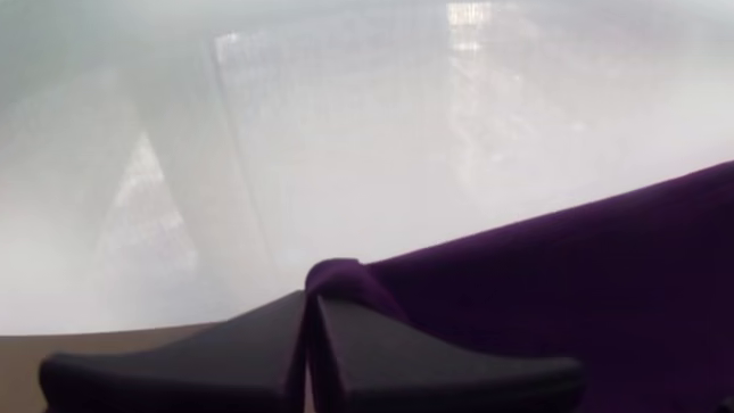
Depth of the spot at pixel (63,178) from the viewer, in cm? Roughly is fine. 27 cm.
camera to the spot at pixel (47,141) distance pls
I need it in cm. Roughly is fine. 25 cm.
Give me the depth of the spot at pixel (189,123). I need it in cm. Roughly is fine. 28 cm.
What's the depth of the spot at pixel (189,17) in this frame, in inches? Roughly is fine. 9 in.
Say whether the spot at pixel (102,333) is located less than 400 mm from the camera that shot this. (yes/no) Yes.
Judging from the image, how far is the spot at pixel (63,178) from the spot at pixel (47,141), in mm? 39 mm.
